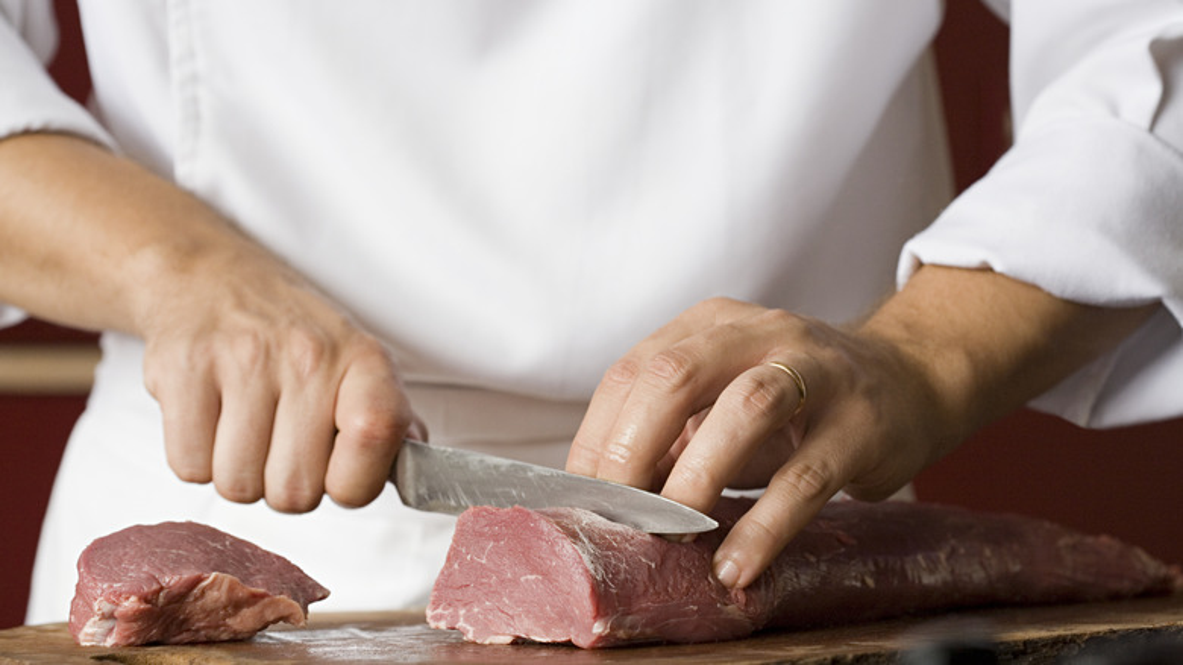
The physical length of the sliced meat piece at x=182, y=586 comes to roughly 85 mm.
